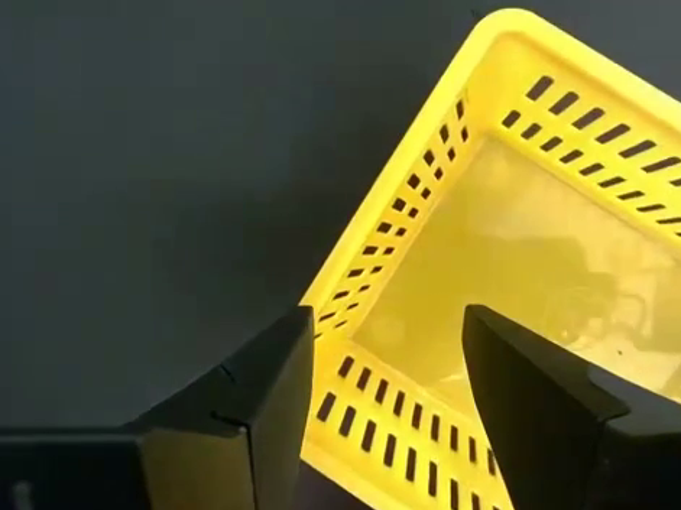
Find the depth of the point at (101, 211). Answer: 190 mm.
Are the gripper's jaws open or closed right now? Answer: Open
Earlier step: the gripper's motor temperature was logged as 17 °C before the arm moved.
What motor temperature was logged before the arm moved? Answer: The logged motor temperature was 17 °C.
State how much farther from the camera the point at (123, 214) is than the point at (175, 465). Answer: 150 mm.
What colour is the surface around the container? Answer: Dark grey, almost black
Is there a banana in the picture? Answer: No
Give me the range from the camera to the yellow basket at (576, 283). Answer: 170 mm.
